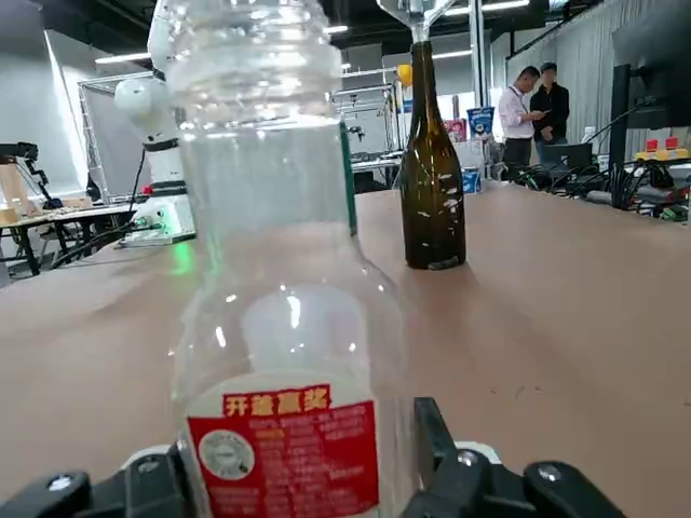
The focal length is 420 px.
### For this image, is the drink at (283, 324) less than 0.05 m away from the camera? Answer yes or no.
No.

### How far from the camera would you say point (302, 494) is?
About 0.094 m.

